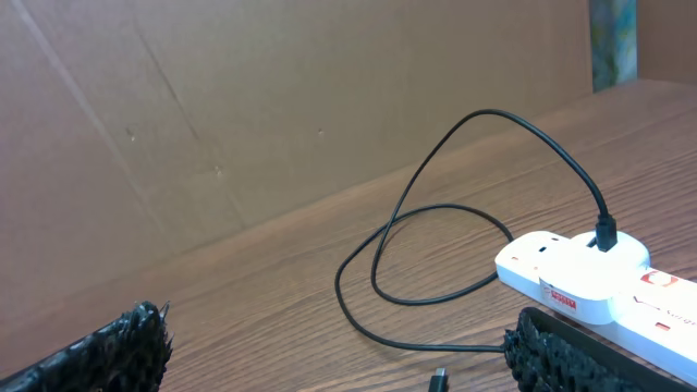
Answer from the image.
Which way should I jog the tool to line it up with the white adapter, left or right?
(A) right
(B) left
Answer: A
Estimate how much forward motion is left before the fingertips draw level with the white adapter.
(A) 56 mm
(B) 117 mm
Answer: B
